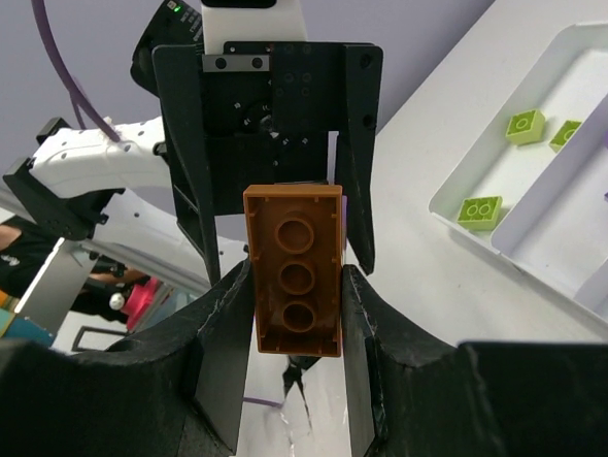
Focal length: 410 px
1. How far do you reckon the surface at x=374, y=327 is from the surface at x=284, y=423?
22.2 in.
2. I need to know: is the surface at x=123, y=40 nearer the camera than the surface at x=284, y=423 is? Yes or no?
No.
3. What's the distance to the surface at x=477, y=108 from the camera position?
22.7 in.
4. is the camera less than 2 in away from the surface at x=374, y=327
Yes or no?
No.
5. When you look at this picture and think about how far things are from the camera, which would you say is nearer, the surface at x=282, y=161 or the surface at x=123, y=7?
The surface at x=282, y=161.
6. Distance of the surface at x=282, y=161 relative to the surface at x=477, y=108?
17.2 in.
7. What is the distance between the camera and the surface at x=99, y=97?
28.7 in.
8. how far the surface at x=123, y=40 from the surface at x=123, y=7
2.0 in.
